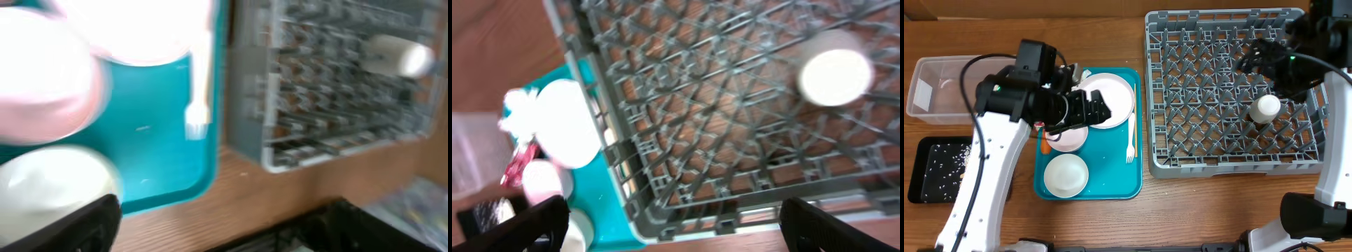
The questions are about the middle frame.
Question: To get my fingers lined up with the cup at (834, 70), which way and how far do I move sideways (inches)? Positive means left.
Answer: -5.8

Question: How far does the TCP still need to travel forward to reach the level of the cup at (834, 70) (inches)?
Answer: 5.5

